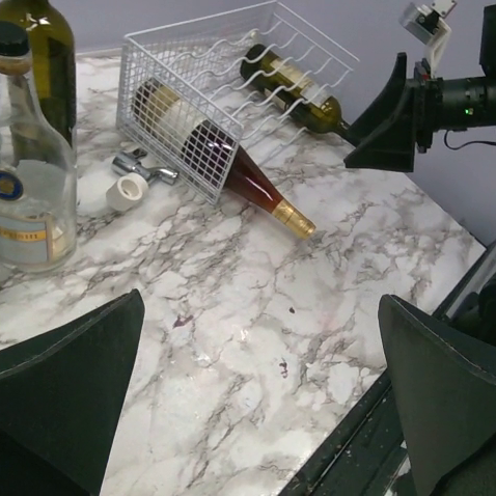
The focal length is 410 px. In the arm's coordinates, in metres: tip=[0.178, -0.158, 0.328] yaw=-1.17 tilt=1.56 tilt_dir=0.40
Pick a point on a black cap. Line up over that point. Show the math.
Black cap: at (3, 38)
Where the gripper would land: (152, 473)
Error right in the picture ≈ -0.173 m
Error up in the picture ≈ 0.209 m
Picture right, in the arm's axes = (cos(yaw), sin(yaw)) = (cos(-1.17), sin(-1.17)) = (0.390, -0.921)
Picture up, in the arm's axes = (-sin(yaw), cos(yaw)) = (0.921, 0.390)
Move = error right × picture right + error up × picture up = -0.173 × (0.390, -0.921) + 0.209 × (0.921, 0.390) = (0.125, 0.241) m
Target = tip + move = (0.178, -0.158) + (0.125, 0.241) = (0.303, 0.083) m
Distance to move = √(0.125² + 0.241²) = 0.271 m
Lined up before the move (within 0.02 m)? 0.271 ≥ 0.02, so no
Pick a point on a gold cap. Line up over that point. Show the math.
Gold cap: at (285, 211)
Where the gripper would land: (152, 473)
Error right in the picture ≈ 0.118 m
Error up in the picture ≈ 0.337 m
Picture right, in the arm's axes = (cos(yaw), sin(yaw)) = (cos(-1.17), sin(-1.17)) = (0.390, -0.921)
Picture up, in the arm's axes = (-sin(yaw), cos(yaw)) = (0.921, 0.390)
Move = error right × picture right + error up × picture up = 0.118 × (0.390, -0.921) + 0.337 × (0.921, 0.390) = (0.356, 0.023) m
Target = tip + move = (0.178, -0.158) + (0.356, 0.023) = (0.534, -0.135) m
Distance to move = √(0.356² + 0.023²) = 0.357 m
Lined up before the move (within 0.02 m)? 0.357 ≥ 0.02, so no
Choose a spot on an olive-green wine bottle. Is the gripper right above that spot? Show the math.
Olive-green wine bottle: at (50, 33)
Where the gripper would land: (152, 473)
Error right in the picture ≈ -0.188 m
Error up in the picture ≈ 0.331 m
Picture right, in the arm's axes = (cos(yaw), sin(yaw)) = (cos(-1.17), sin(-1.17)) = (0.390, -0.921)
Picture up, in the arm's axes = (-sin(yaw), cos(yaw)) = (0.921, 0.390)
Move = error right × picture right + error up × picture up = -0.188 × (0.390, -0.921) + 0.331 × (0.921, 0.390) = (0.232, 0.302) m
Target = tip + move = (0.178, -0.158) + (0.232, 0.302) = (0.410, 0.144) m
Distance to move = √(0.232² + 0.302²) = 0.381 m
Lined up (within 0.02 m)? 0.381 ≥ 0.02, so no
